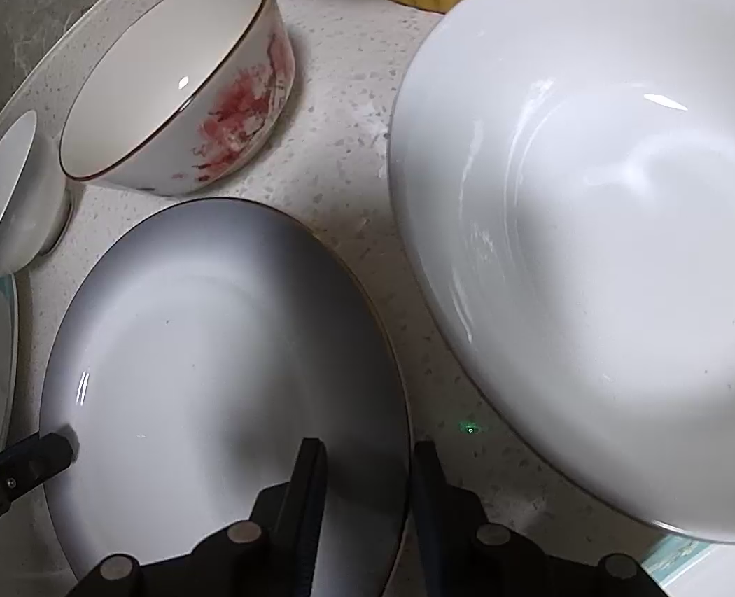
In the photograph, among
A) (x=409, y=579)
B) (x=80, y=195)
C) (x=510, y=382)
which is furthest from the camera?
(x=80, y=195)

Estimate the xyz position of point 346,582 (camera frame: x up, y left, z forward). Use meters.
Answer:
(-0.089, 0.007, 0.114)

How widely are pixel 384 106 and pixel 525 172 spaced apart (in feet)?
0.220

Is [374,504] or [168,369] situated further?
[168,369]

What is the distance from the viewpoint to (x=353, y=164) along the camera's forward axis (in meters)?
0.162

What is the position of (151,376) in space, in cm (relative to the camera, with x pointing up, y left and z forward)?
(-3.2, 9.5, 17.0)

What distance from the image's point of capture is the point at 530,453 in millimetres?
115

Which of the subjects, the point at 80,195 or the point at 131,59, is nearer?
the point at 131,59

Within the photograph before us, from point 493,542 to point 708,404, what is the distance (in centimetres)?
8.6

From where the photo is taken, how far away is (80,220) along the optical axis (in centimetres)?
22.8

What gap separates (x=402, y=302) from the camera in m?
0.140

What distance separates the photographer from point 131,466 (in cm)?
16.1

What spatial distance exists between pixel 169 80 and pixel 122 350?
147 mm

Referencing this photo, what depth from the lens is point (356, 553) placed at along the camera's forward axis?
0.115 meters

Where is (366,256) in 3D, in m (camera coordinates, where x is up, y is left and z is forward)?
(0.015, 0.000, 0.149)

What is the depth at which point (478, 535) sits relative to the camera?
74mm

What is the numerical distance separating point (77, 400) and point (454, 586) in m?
0.203

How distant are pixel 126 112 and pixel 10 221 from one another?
0.093 m

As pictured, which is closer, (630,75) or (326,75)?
(630,75)

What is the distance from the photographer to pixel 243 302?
0.159m

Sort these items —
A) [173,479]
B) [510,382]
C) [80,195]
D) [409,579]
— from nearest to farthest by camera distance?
[510,382], [409,579], [173,479], [80,195]

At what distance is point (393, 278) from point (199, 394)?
8.9 centimetres

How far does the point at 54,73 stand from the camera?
25.2 cm
